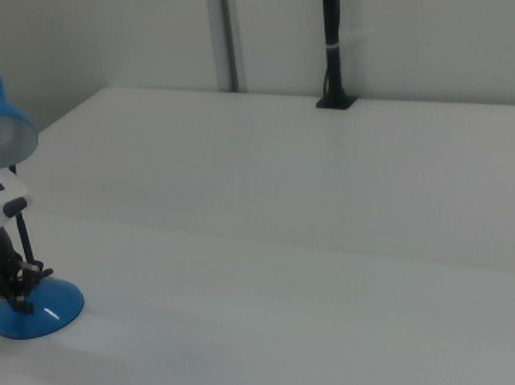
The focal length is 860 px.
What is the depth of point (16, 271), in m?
1.150
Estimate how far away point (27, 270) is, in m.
1.156
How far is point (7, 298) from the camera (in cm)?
121.0
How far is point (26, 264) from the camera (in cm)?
115.5
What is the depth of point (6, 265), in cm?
114.1
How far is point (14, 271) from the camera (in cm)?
115.0
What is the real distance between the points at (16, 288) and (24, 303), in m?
0.034
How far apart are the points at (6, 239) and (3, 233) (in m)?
0.010
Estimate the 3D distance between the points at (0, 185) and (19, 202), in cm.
3.3
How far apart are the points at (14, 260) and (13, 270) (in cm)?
1.4
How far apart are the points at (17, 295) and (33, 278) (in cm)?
6.0
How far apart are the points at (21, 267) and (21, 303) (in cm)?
9.1
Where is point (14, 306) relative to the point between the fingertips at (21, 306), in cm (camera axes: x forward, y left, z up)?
-1.8, 0.6, 0.1
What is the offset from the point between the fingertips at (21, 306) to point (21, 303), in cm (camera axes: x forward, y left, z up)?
-1.9, -0.5, 0.5
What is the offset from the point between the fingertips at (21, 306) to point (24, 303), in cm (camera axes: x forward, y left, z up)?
-2.0, -0.9, 0.5
